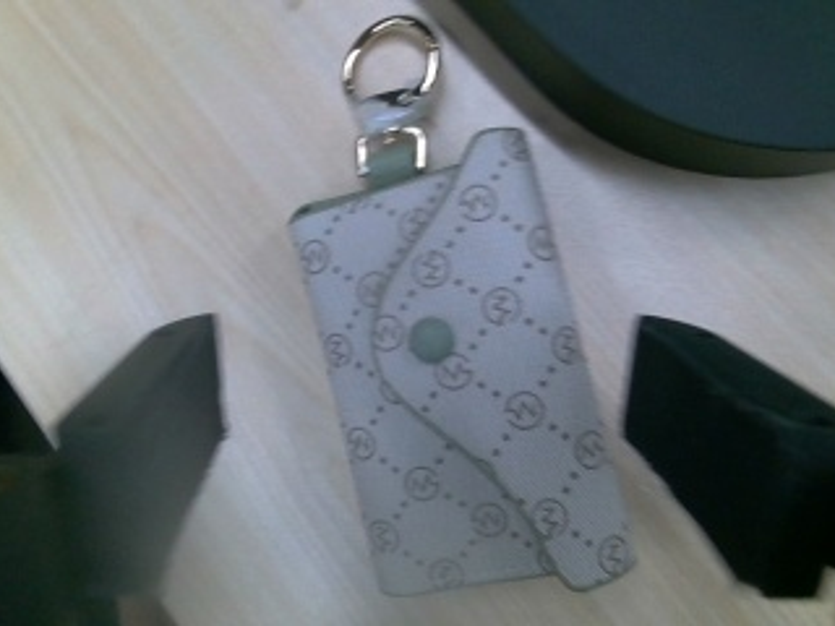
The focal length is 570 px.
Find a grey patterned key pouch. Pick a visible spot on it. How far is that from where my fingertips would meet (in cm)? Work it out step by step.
Where the fingertips would meet: pixel (417, 345), depth: about 11.2 cm
Grey patterned key pouch: pixel (465, 353), depth: about 13.0 cm
Forward = object depth - fingertip depth = 13.0 - 11.2 = 1.8 cm
Right of the fingertips: about 1.3 cm
Down from the fingertips: about 0.3 cm
Total distance = sqrt(forward^2 + right^2 + down^2) = sqrt(1.8^2 + 1.3^2 + 0.3^2) = 2.2 cm
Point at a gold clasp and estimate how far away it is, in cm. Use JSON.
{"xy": [390, 66], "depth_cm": 15.7}
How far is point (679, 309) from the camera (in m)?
0.145
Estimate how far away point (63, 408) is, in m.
0.184
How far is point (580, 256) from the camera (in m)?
0.150
